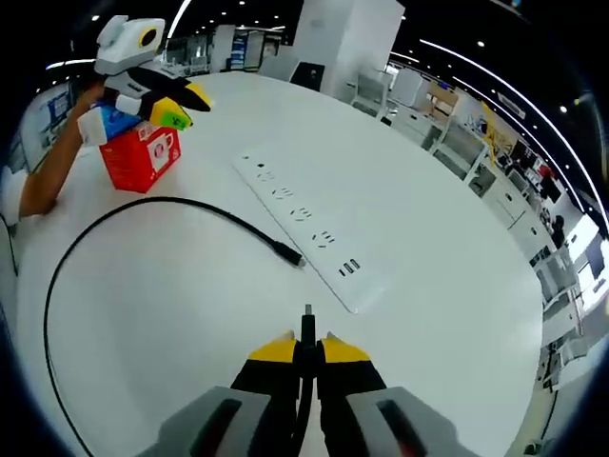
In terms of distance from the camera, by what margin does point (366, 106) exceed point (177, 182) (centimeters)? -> 158.7
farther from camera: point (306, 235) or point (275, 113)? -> point (275, 113)
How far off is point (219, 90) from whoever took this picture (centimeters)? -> 59.2
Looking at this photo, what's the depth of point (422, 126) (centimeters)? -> 146.2
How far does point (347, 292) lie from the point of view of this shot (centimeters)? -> 18.6
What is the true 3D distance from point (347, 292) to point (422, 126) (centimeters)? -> 202.4
